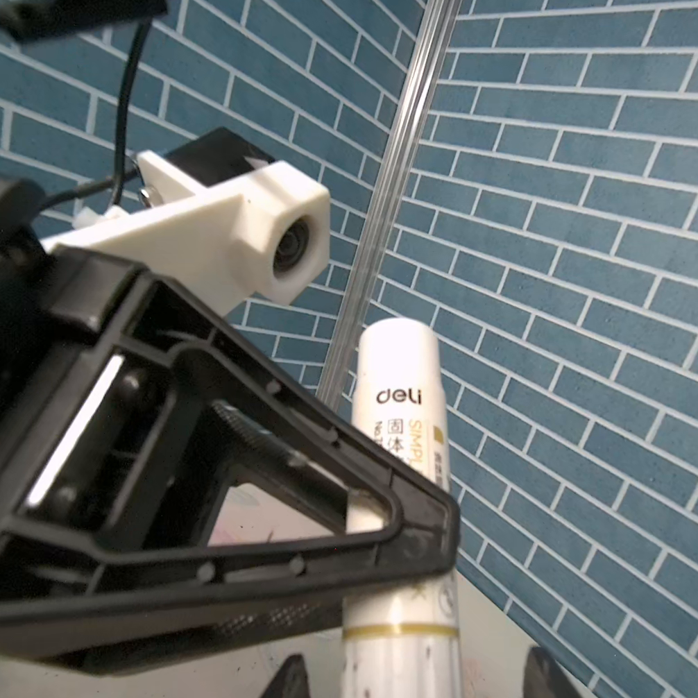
<question>How far is the white glue stick at (402, 685) from my fingertips? Answer in cm.</question>
<answer>0.6</answer>
